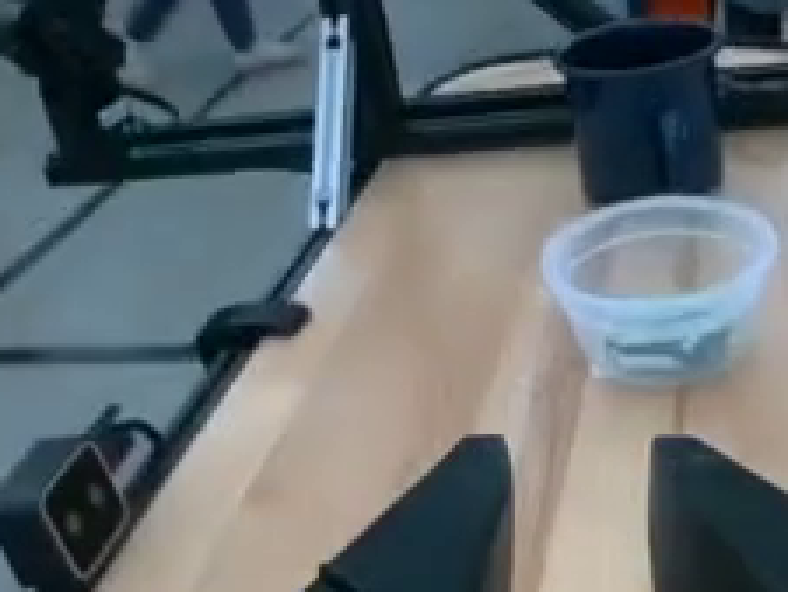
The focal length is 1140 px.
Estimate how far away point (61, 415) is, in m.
2.247
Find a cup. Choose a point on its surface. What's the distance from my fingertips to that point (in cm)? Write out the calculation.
Where the fingertips would meet: pixel (575, 487), depth: about 10.9 cm
Cup: pixel (625, 117), depth: about 64.4 cm
Ahead = object depth - fingertip depth = 64.4 - 10.9 = 53.5 cm
Right of the fingertips: about 8.0 cm
Down from the fingertips: about -11.8 cm
Distance = sqrt(ahead^2 + right^2 + down^2) = sqrt(53.5^2 + 8.0^2 + (-11.8)^2) = 55.4 cm
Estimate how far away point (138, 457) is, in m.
0.515
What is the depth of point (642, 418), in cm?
49.4
